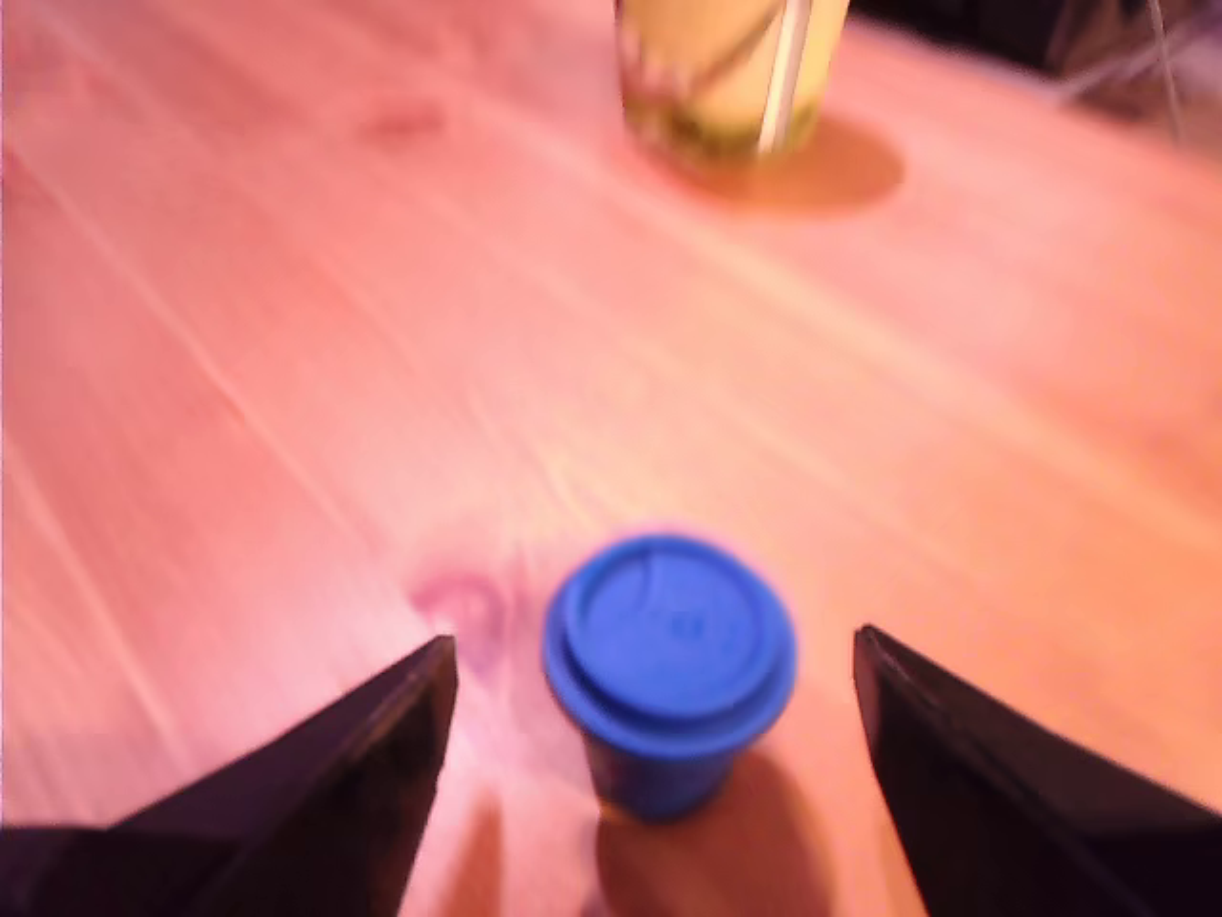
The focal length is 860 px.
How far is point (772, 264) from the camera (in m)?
0.255
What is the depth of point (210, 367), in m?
0.219
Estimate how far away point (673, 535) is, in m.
0.131
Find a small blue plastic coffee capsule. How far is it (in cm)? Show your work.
Location: (671, 671)
Edge pixels: (568, 717), (789, 616)
Span in pixels = sqrt((789 - 568)^2 + (717 - 616)^2) = 243 px
Actual span: about 3.4 cm
Distance = focal length * actual span / span in pixels = 860 * 3.4 / 243 = 12.0 cm
